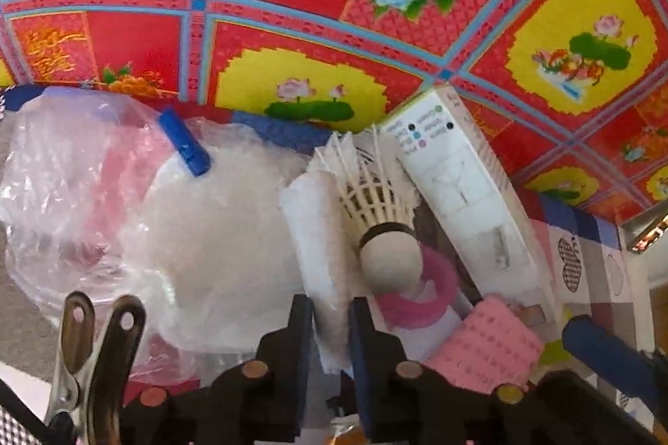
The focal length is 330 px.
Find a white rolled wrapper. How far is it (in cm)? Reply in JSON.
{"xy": [315, 230], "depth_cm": 12.1}
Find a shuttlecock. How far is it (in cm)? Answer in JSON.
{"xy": [382, 225], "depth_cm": 13.6}
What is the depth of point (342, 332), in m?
0.114
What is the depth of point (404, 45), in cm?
16.2
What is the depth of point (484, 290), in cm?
17.5
